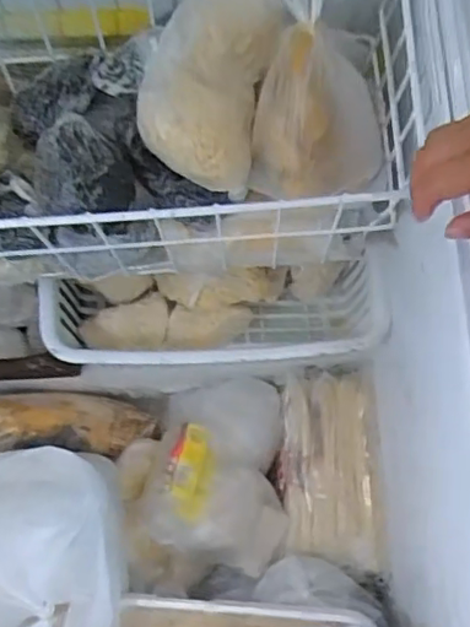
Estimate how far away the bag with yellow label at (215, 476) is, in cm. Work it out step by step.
Edges: (241, 378), (241, 573)
Physical span ≈ 23.9 cm
Apparent span = 573 - 378 = 195 px
Focal length ≈ 710 px
Depth = focal length × physical span / apparent span = 710 × 23.9 / 195 = 87.0 cm
